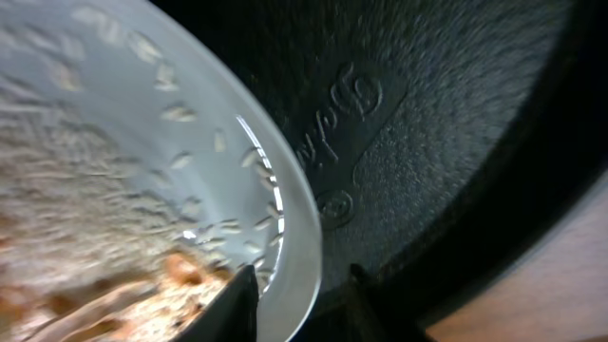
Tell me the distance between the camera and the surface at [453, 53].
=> 8.7cm.
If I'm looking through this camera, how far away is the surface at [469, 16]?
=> 8.2cm.
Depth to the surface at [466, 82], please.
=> 9.2cm.
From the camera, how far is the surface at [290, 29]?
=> 8.4cm.
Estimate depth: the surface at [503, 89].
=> 9.3cm.
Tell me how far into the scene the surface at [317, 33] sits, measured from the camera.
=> 8.4cm.
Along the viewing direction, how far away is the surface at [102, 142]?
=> 9.4cm.
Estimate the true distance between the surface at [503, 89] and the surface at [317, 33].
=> 5.9cm.
